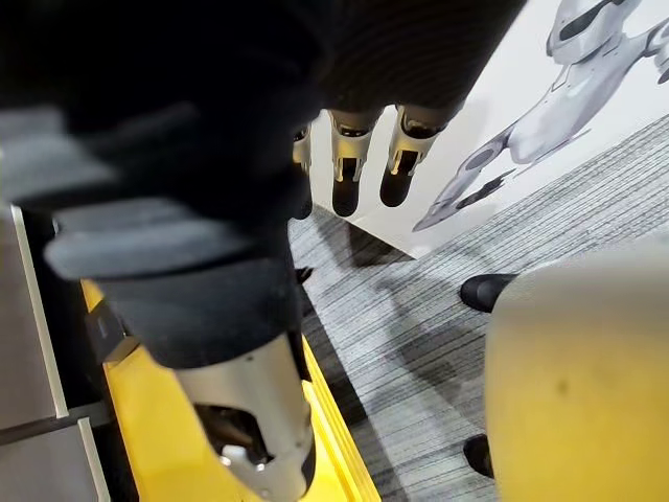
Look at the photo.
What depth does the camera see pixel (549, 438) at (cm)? 13.2 cm
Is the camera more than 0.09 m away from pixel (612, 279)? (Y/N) Y
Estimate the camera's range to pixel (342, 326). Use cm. 67.5 cm
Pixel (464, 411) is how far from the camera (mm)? 546 mm
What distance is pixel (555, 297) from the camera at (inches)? 5.8 in
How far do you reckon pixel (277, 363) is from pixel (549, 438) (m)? 0.124 m
